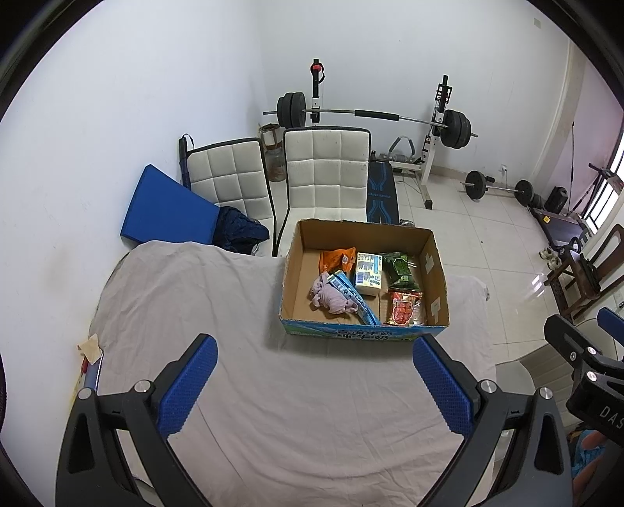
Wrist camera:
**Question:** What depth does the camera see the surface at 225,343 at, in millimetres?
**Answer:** Relative to the camera, the surface at 225,343 sits at a depth of 497 mm.

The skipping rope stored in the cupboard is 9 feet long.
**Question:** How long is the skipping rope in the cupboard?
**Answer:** 9 feet

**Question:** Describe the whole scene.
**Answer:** Black robot grippers with blue pads reach over a cloth-covered surface holding an open box of packaged items and a soft-looking purplish toy. Behind it are two white padded chairs and a barbell on a rack. The room has white walls and a pale tiled floor.

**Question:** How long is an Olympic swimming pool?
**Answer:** An Olympic swimming pool is 50 metres long.

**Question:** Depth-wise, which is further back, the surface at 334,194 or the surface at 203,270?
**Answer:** In this photo, of the surface at 334,194 and the surface at 203,270, the more distant one is the surface at 334,194.

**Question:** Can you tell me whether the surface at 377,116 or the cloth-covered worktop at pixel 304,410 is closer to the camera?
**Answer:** Measured from the camera, the closer of the surface at 377,116 and the cloth-covered worktop at pixel 304,410 is the cloth-covered worktop at pixel 304,410.

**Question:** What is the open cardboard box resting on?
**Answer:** The box is resting on a surface covered with a light grey cloth.

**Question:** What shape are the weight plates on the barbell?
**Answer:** The weight plates are round, like discs.

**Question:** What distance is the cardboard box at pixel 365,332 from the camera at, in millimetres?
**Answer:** In this image, the depth of the cardboard box at pixel 365,332 is roughly 438 mm.

